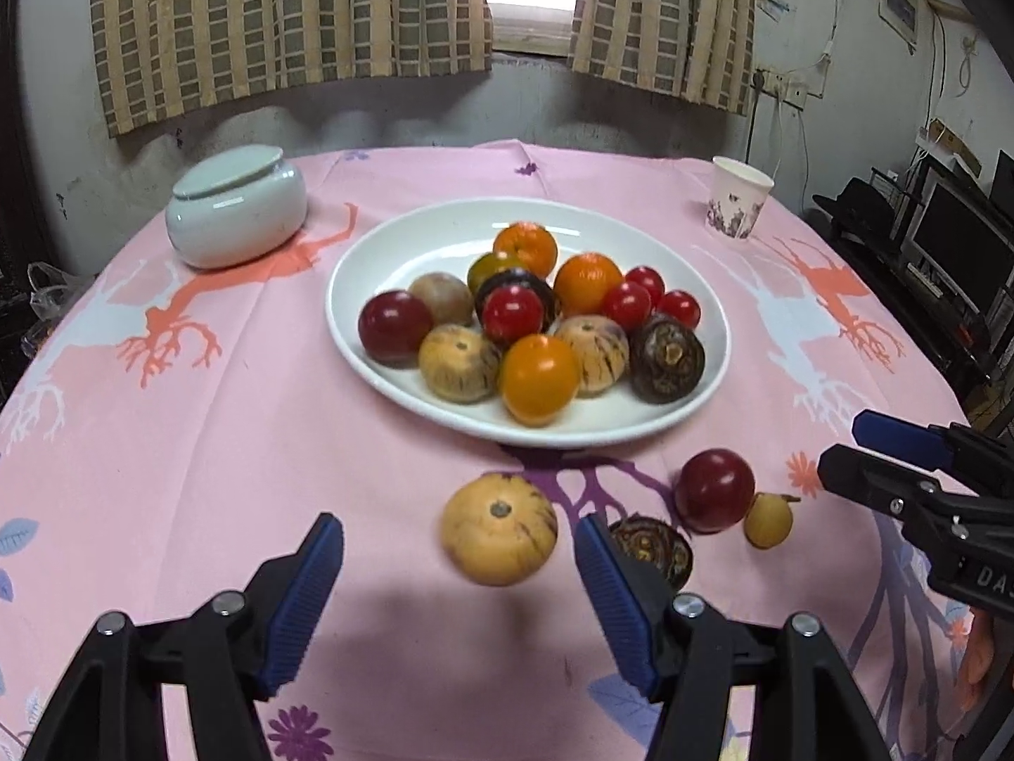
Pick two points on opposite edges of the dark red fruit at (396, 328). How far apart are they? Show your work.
Physical span ≈ 3.6 cm
Endpoints: (362, 309), (420, 342)
Apparent span = √((420 − 362)² + (342 − 309)²) = 67 px
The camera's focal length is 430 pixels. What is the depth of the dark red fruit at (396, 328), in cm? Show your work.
Distance = focal length × physical span / apparent span = 430 × 3.6 / 67 = 23.1 cm
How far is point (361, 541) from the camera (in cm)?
18.1
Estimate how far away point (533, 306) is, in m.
0.207
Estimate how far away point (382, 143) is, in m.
0.875
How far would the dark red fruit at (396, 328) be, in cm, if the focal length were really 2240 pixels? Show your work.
Distance = focal length × physical span / apparent span = 2240 × 3.6 / 67 = 120.4 cm
